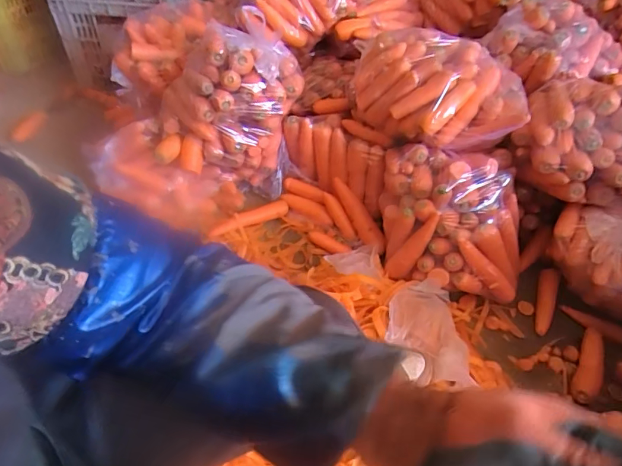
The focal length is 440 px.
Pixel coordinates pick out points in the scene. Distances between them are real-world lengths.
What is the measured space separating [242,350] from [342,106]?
3.629 feet

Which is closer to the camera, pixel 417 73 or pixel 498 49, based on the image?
pixel 417 73

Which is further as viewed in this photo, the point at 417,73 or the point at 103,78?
the point at 103,78

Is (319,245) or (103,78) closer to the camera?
(319,245)

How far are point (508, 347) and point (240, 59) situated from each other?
92.8 centimetres

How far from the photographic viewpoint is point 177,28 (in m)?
1.216

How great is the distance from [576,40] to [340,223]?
2.383 ft

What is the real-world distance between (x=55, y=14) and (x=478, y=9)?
49.80 inches

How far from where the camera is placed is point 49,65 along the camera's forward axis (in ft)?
4.872

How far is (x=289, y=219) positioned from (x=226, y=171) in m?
0.216

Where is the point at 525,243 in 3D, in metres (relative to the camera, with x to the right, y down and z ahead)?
(0.595, 0.030, 1.231)

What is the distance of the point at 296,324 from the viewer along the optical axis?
0.306 metres

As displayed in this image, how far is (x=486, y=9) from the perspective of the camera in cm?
128.3

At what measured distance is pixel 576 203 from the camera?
0.975 meters

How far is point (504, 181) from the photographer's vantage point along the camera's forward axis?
995mm

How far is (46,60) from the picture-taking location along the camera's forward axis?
147.6 centimetres

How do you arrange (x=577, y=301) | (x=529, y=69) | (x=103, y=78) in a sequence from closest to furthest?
(x=577, y=301), (x=529, y=69), (x=103, y=78)

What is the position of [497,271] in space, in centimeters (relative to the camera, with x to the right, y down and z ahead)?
(41.9, 8.6, 100.1)

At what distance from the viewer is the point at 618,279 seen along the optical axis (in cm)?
89.2

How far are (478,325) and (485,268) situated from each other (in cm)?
14.2

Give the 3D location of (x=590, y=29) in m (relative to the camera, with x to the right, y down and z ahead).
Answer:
(0.689, -0.502, 1.093)

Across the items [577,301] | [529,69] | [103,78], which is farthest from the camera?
[103,78]

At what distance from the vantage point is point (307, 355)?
0.285 metres
